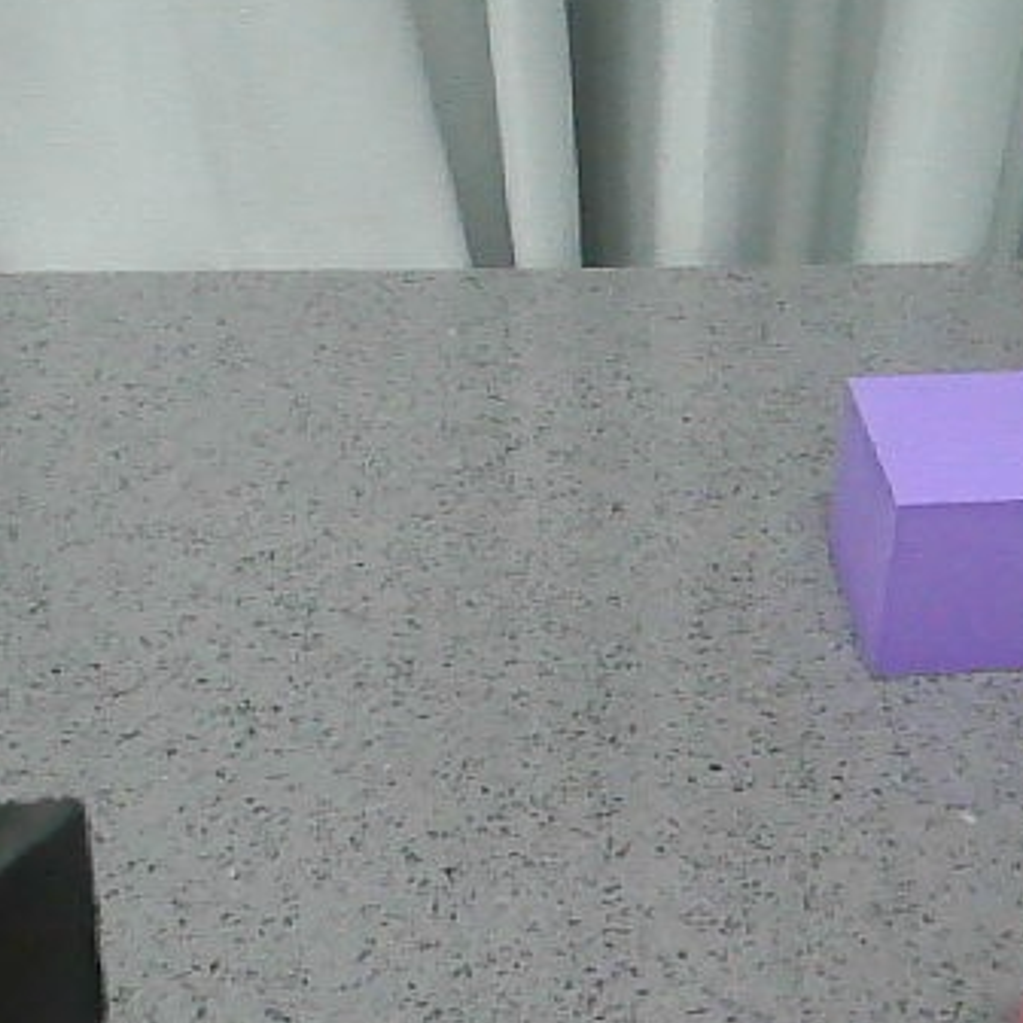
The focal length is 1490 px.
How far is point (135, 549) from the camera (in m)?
0.45
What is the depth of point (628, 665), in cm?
41.2
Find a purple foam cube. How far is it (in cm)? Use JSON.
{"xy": [978, 491], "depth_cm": 37.8}
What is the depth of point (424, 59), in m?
0.56
